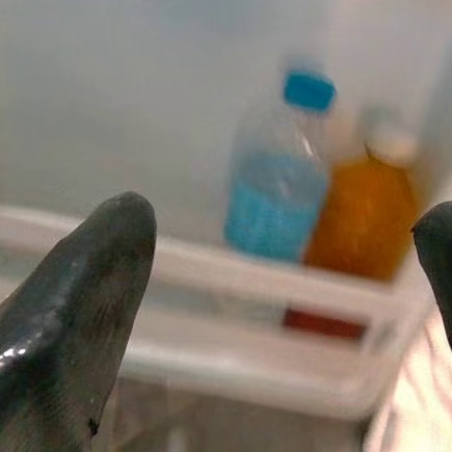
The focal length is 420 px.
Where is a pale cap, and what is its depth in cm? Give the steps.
Position in the image: (394, 148)
Edges: (365, 110), (412, 163)
Span in the image = sqrt((412 - 365)**2 + (163 - 110)**2) = 71 px
Physical span ~ 4.5 cm
Distance = focal length * physical span / span in the image = 420 * 4.5 / 71 = 26.6 cm
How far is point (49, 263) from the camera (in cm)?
6.7
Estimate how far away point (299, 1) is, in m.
0.238
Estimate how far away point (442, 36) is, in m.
0.243
